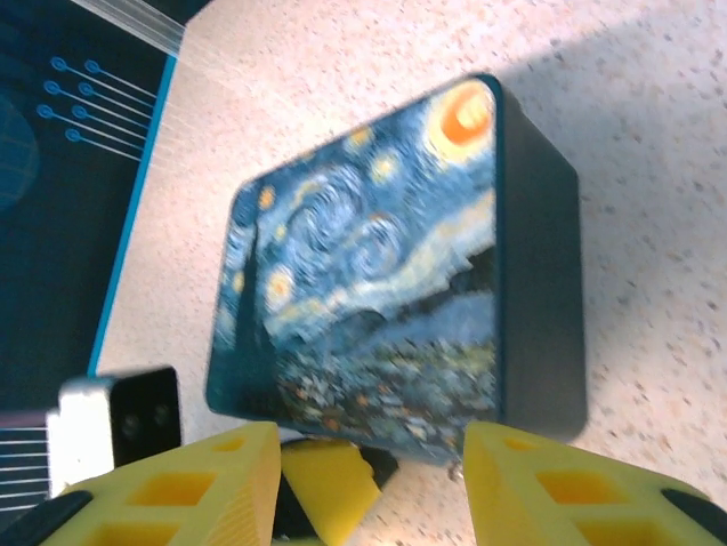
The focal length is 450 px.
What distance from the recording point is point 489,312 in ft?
0.428

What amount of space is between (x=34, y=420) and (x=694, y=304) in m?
0.789

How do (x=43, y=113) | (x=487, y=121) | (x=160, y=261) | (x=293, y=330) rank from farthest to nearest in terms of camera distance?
(x=43, y=113), (x=160, y=261), (x=293, y=330), (x=487, y=121)

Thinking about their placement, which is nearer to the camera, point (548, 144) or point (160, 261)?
point (548, 144)

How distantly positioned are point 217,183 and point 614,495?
46.8cm

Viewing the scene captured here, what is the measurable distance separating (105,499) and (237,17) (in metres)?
0.598

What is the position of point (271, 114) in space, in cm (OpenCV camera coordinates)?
(-8.7, -14.8, 41.9)

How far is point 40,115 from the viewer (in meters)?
0.632

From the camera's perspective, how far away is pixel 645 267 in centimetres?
17.1

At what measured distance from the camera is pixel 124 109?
0.708m

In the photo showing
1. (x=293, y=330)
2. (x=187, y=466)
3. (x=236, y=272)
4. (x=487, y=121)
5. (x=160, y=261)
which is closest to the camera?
(x=187, y=466)

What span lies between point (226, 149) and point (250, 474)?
0.451m

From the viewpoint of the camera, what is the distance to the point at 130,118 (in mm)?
714

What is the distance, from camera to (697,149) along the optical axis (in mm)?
168

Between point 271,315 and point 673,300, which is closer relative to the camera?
point 673,300

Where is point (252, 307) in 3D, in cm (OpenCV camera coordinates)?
(-5.5, 1.7, 22.4)

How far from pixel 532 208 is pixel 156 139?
0.652 m

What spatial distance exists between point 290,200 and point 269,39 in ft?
1.060

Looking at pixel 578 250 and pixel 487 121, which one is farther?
pixel 578 250

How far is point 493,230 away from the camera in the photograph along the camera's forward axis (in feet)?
0.445

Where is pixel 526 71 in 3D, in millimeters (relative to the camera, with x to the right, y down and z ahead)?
(84, -104, 230)

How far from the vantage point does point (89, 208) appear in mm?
680

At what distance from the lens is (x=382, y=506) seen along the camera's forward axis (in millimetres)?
232
